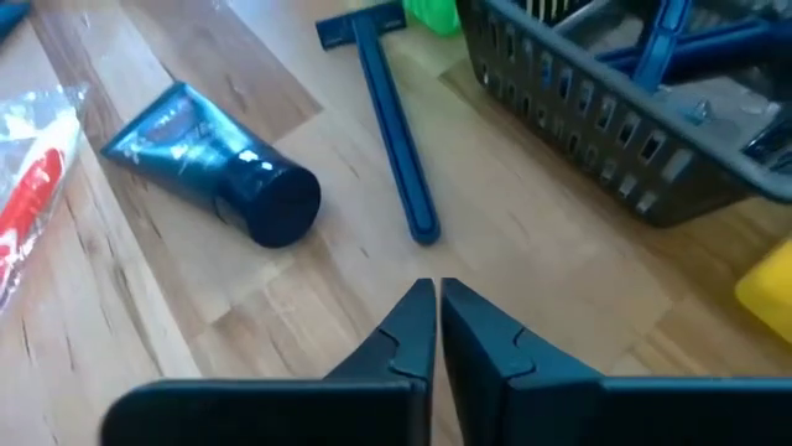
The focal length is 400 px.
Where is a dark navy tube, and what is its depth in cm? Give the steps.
Position in the image: (182, 144)
Opposite edges: (197, 204), (241, 126)
Size in the image = √((241 - 197)² + (204 - 126)²) = 90 px
True size ≈ 3.1 cm
Depth = focal length · true size / size in the image = 400 · 3.1 / 90 = 13.8 cm
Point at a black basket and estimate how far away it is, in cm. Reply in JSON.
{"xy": [677, 171], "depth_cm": 9.3}
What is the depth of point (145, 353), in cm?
12.9
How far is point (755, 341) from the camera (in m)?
0.11
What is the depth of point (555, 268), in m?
0.12
